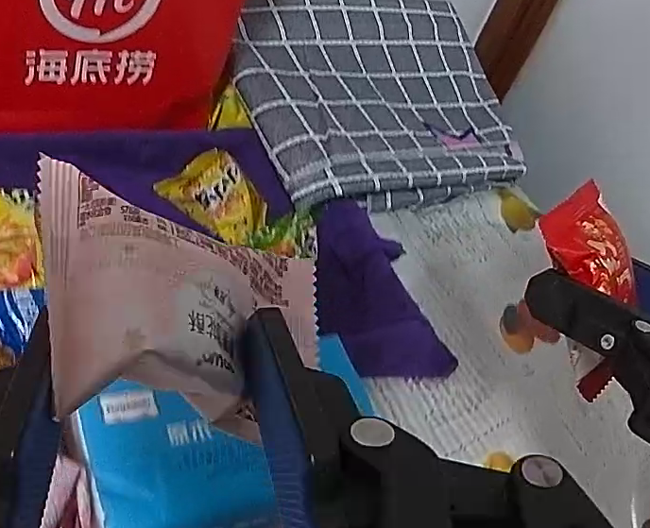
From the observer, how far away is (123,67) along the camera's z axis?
14.81 inches

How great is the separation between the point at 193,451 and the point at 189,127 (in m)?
0.289

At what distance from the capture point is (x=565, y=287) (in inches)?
7.47

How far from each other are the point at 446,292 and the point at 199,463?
0.293 meters

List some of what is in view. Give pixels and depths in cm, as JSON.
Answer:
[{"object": "pink snack packet", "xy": [161, 285], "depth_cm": 10.8}, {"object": "blue box", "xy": [179, 474], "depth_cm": 24.3}]

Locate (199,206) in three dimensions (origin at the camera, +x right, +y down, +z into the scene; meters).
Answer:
(-0.089, -0.041, 0.405)

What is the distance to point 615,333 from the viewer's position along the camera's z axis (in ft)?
0.571

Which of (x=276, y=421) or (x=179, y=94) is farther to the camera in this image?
(x=179, y=94)

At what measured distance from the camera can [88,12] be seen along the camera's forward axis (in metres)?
0.327

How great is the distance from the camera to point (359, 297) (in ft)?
1.401

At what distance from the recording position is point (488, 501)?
0.261 ft

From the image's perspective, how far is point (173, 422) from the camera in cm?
25.7

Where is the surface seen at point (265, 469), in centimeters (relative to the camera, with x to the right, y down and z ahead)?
(-2.3, 9.7, 26.2)

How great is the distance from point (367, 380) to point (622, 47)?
53.8 cm

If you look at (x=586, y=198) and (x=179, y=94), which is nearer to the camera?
(x=586, y=198)

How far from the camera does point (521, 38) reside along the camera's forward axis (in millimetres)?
726

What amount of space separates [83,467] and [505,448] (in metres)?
0.300

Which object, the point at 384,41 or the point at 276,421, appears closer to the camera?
the point at 276,421
